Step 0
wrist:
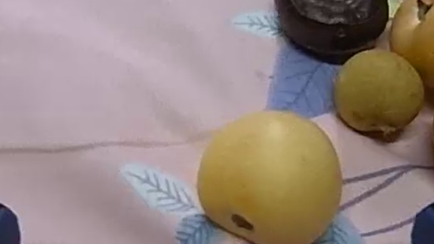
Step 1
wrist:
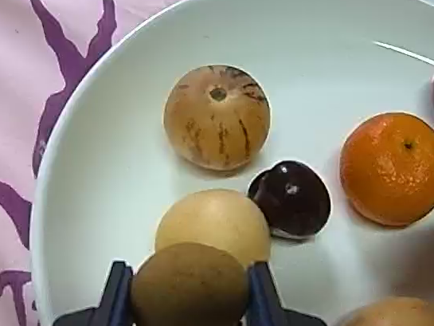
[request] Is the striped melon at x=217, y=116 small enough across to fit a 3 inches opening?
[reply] Yes.
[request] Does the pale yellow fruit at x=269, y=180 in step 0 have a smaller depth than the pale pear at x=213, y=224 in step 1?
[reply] Yes.
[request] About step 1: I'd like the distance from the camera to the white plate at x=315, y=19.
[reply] 9.3 inches.
